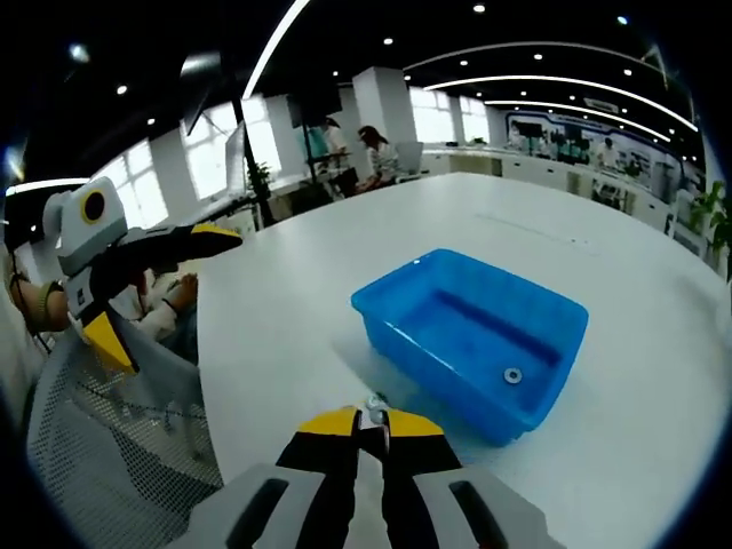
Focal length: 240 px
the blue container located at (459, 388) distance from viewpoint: 13.1 cm
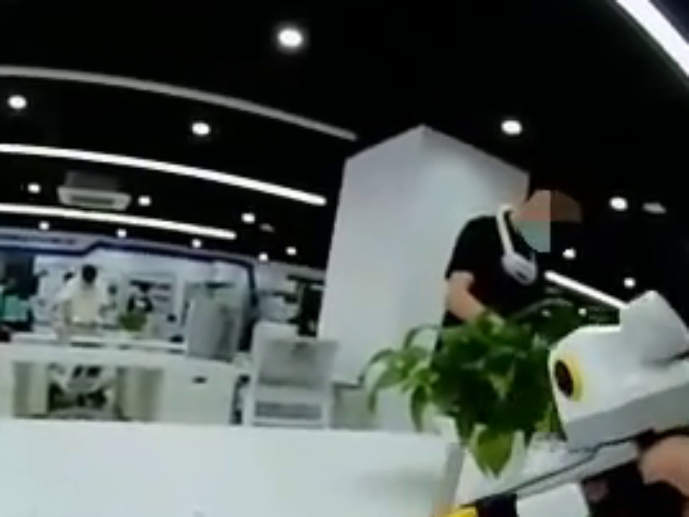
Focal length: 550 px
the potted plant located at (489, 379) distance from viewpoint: 72.0 cm
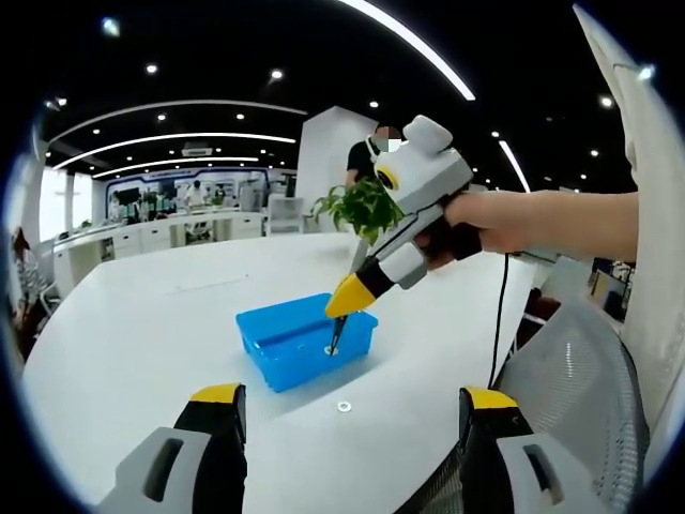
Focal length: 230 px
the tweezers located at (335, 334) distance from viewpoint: 21.1 cm
